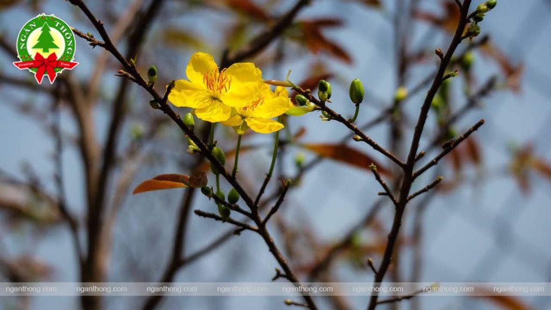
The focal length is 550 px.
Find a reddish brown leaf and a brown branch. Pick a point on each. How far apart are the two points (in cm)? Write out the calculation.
Reddish brown leaf: at (346, 156), depth: about 29.0 cm
Brown branch: at (349, 125), depth: about 20.8 cm
Difference in the image plane: about 1.5 cm
Depth difference = 29.0 - 20.8 = 8.2 cm
Distance = sqrt(difference in the image plane^2 + depth difference^2) = sqrt(1.5^2 + 8.2^2) = 8.3 cm
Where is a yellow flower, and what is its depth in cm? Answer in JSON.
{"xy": [216, 88], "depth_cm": 23.9}
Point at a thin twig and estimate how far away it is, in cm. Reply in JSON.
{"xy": [449, 148], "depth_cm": 20.9}
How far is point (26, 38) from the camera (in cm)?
30.9
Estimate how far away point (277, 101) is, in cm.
22.5
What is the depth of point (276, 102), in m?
0.225
